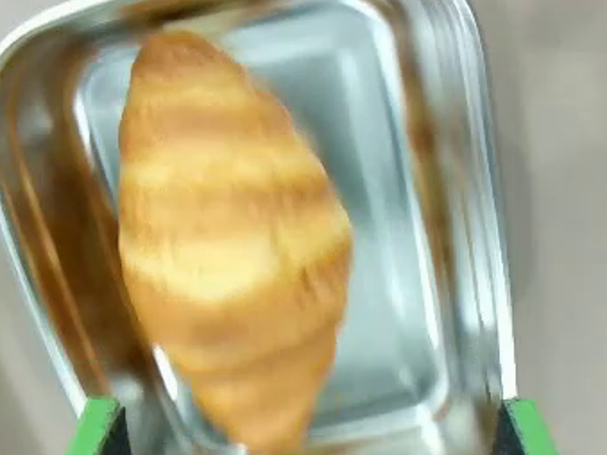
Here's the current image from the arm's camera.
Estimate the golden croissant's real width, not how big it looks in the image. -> 6.7 centimetres
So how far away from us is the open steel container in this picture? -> 15.7 centimetres
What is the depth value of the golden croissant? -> 16.8 centimetres
